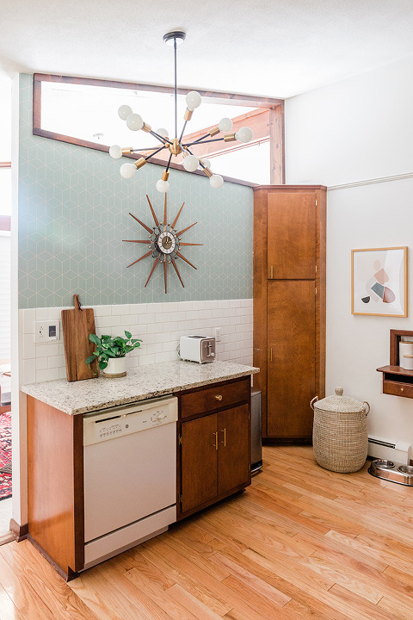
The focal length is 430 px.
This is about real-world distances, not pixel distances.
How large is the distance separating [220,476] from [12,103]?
2660 millimetres

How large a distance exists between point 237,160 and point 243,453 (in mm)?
2731

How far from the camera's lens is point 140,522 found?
7.75 ft

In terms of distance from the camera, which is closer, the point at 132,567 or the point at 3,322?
the point at 132,567

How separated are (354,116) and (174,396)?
9.29ft

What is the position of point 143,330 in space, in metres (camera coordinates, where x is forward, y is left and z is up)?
(3.14, 0.46, -0.15)

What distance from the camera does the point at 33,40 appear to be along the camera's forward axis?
92.4 inches

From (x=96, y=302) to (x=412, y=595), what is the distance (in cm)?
236

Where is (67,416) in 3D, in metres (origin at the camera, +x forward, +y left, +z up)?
(2.10, 0.68, -0.52)

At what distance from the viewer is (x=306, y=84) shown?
3672mm

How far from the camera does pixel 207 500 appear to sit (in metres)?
2.72

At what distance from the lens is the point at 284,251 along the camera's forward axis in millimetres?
3836

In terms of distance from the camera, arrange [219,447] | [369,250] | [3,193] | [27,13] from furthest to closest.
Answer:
[3,193]
[369,250]
[219,447]
[27,13]

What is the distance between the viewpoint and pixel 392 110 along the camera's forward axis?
134 inches

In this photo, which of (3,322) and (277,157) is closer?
(277,157)

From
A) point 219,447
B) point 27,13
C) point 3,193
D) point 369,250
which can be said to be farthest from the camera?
point 3,193

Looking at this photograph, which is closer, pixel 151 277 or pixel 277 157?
pixel 151 277

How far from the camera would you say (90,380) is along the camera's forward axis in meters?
2.66

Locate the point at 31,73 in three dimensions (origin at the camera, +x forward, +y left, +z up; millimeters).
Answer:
(2607, 1065, 1436)

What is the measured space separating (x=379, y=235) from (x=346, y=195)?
18.5 inches

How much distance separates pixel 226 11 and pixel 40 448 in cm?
261

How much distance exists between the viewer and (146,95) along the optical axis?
334cm

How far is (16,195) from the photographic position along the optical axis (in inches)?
98.3
